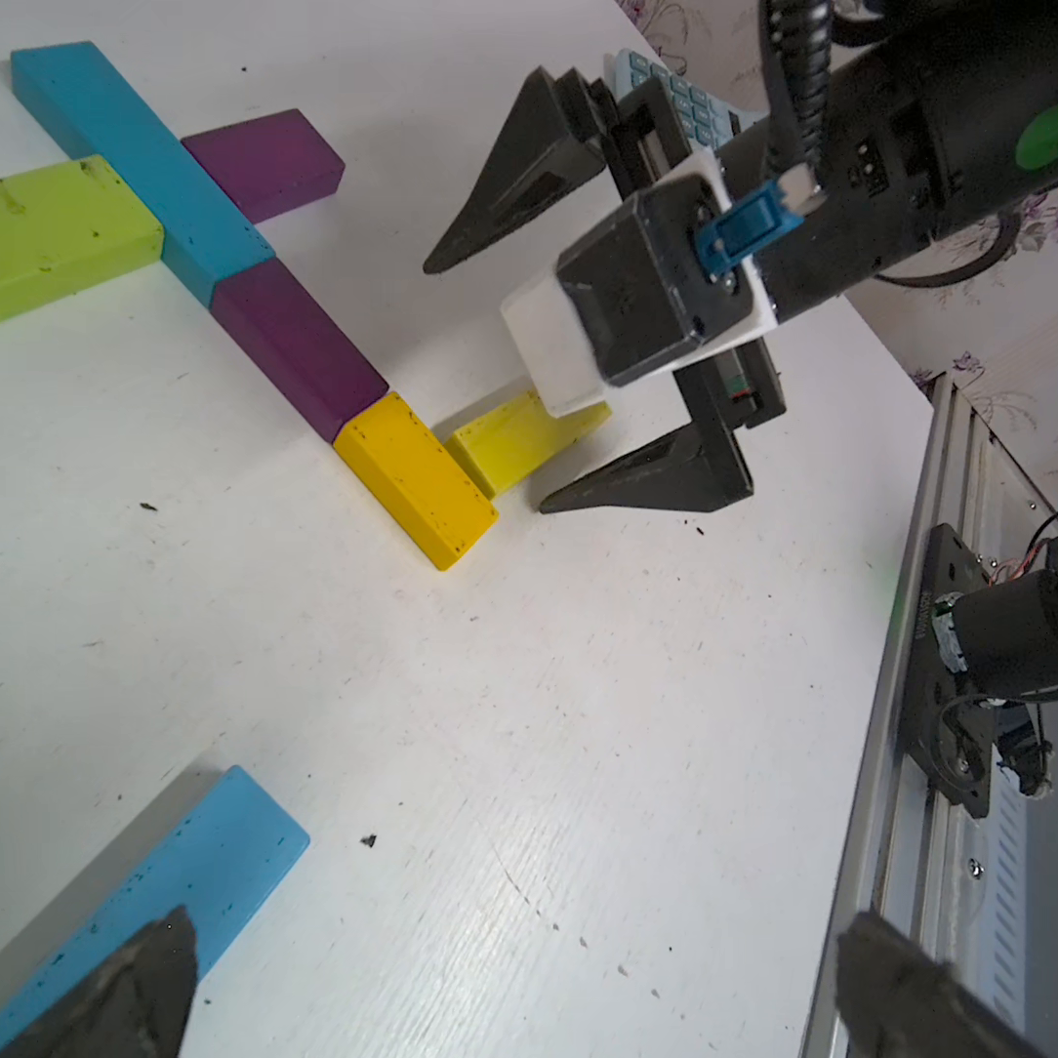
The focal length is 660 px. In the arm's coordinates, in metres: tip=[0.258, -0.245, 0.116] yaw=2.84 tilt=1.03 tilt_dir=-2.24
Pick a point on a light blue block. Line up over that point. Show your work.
Light blue block: pixel (196, 880)
Going straight down, the gripper lands at: (310, 938)
Offset right in the image ≈ -0.034 m
Offset up in the image ≈ 0.011 m
Image right, in the arm's axes = (cos(yaw), sin(yaw)) = (cos(2.84), sin(2.84)) = (-0.955, 0.297)
Image up, in the arm's axes = (-sin(yaw), cos(yaw)) = (-0.297, -0.955)
Move = offset right × image right + offset up × image up = -0.034 × (-0.955, 0.297) + 0.011 × (-0.297, -0.955) = (0.029, -0.021) m
Target = tip + move = (0.258, -0.245) + (0.029, -0.021) = (0.287, -0.266) m
Length of the move = √(0.029² + (-0.021)²) = 0.036 m
Lined up before moving (within 0.02 m)? 0.036 ≥ 0.02, so no
